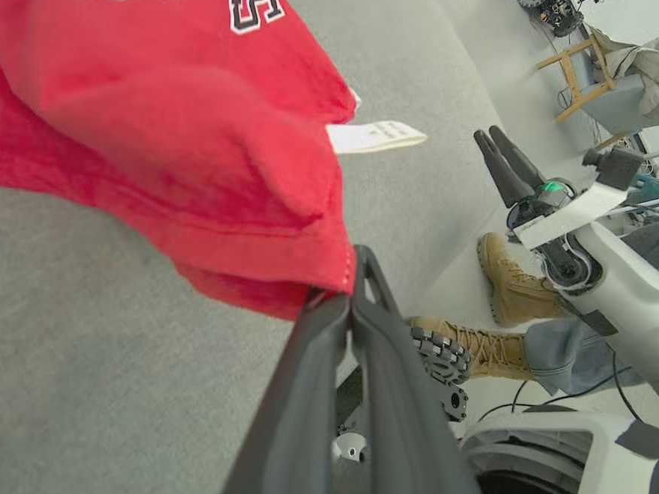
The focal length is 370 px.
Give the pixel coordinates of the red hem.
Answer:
(277, 272)

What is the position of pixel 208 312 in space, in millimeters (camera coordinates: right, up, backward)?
(-72, -39, -221)

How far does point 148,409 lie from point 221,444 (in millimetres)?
51

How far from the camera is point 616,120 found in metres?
2.00

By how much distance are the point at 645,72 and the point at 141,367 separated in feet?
7.85

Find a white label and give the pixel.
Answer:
(374, 135)

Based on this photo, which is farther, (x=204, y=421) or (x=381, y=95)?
(x=381, y=95)

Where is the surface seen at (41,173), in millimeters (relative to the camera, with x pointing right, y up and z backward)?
(-141, 36, -176)

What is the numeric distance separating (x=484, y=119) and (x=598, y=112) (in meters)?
1.99

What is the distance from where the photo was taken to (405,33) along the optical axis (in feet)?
1.48

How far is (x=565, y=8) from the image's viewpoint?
7.374 feet

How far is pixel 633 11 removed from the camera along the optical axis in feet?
7.90

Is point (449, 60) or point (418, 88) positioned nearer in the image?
point (418, 88)

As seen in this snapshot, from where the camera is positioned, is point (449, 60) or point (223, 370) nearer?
point (223, 370)

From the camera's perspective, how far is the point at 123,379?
0.620 ft

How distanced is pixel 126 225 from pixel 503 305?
1.01 m

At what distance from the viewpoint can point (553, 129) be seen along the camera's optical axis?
6.671 ft

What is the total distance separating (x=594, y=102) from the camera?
188.9 cm

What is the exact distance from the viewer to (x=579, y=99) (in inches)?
73.07
